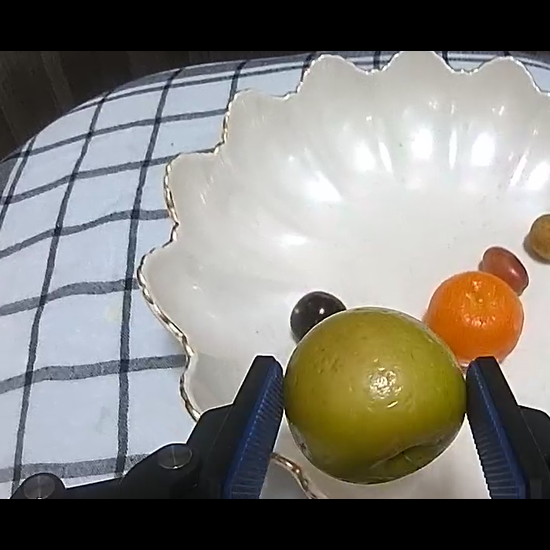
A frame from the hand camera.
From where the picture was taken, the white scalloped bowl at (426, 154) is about 28.6 centimetres away.
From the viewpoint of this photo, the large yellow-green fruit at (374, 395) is 10.2 centimetres away.
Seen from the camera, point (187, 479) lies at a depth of 7.8 centimetres.
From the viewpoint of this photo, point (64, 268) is 28.3 centimetres away.
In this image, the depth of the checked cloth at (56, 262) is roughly 28.7 centimetres.
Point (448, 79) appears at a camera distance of 27.4 centimetres.
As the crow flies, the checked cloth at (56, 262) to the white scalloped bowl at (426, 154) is 25.0 centimetres.
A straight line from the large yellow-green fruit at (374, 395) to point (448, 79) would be 24.7 centimetres long.
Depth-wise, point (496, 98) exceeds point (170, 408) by 4.2 centimetres.
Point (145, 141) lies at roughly 35.1 centimetres from the camera.
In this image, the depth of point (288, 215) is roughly 27.2 centimetres.
